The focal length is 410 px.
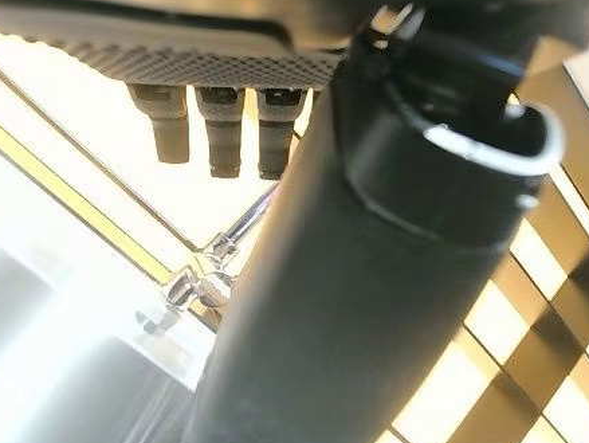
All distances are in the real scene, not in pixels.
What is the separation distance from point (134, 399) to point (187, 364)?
61 mm

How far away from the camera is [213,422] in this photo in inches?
3.39

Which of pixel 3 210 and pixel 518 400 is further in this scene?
pixel 518 400

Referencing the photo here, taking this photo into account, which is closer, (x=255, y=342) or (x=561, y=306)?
(x=255, y=342)

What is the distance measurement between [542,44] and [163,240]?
1.748ft

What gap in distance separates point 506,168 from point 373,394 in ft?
0.137

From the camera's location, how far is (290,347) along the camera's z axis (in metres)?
0.069

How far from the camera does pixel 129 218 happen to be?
1.772 ft

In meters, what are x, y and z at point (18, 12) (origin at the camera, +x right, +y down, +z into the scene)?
(-0.039, -0.029, 0.055)

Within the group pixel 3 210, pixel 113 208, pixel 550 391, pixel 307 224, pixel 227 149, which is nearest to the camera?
pixel 307 224

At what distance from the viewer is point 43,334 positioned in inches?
15.56

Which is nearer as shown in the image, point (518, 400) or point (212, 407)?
point (212, 407)

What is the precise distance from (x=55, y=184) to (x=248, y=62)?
500 millimetres

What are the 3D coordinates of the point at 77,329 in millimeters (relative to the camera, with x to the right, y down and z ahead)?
(-216, 107, 408)

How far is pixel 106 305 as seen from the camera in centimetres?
41.7

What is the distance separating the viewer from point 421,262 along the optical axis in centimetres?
5.7

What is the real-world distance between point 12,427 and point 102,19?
0.480m

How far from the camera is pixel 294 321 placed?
0.067m

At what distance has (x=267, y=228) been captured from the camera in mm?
71

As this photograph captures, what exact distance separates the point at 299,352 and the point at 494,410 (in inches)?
38.56

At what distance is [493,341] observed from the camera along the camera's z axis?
882 millimetres

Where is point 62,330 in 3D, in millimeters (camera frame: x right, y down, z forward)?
(-228, 107, 402)

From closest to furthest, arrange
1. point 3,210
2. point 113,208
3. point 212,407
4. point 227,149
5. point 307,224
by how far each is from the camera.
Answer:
point 307,224 → point 212,407 → point 227,149 → point 3,210 → point 113,208
